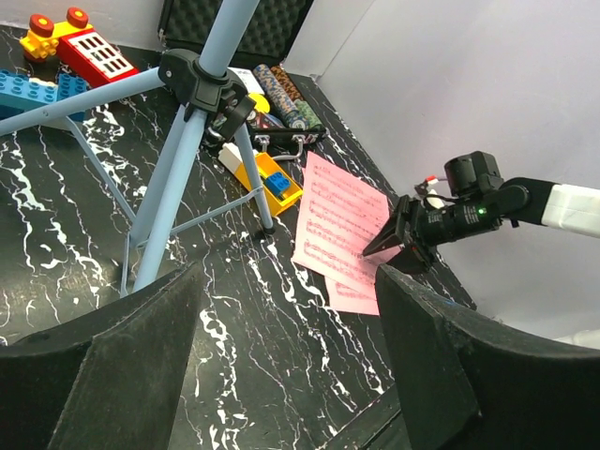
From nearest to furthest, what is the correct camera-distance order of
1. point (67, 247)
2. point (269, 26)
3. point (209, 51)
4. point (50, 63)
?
point (209, 51) < point (67, 247) < point (50, 63) < point (269, 26)

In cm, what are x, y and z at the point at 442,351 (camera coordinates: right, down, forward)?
(3.5, 2.9, 8.5)

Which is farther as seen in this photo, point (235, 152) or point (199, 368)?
point (235, 152)

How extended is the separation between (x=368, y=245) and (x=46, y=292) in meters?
0.46

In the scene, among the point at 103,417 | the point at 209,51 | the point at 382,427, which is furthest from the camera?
the point at 382,427

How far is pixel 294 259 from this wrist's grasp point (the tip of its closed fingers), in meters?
0.42

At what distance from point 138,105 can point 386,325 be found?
22.58 inches

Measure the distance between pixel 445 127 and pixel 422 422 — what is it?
0.80 metres

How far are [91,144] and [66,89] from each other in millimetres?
74

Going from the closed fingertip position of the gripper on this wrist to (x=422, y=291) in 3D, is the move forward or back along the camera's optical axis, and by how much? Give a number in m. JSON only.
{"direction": "back", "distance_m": 0.038}

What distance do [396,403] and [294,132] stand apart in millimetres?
493

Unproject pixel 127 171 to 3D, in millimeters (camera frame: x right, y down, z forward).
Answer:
(-225, -78, 498)

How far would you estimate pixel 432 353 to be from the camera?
9.2 cm

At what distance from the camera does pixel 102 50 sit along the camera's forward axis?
545mm

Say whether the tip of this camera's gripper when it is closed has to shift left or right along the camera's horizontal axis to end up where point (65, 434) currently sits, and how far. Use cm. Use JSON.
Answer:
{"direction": "left", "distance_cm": 3.8}

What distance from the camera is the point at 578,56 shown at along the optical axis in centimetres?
61.2

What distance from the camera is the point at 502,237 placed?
0.74 metres

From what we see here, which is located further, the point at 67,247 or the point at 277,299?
the point at 277,299

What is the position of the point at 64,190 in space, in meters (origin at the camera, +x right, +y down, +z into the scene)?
(-0.272, -0.044, 0.433)

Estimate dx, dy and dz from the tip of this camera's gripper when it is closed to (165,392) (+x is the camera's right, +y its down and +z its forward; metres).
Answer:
(-0.036, 0.031, -0.041)

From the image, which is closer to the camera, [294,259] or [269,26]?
[294,259]

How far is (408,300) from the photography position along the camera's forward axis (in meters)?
0.11

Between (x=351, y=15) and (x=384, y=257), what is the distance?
589 mm

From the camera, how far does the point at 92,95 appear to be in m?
0.30

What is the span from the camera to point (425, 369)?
9.7 centimetres

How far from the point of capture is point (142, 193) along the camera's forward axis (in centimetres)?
49.1

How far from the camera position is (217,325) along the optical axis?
44.0cm
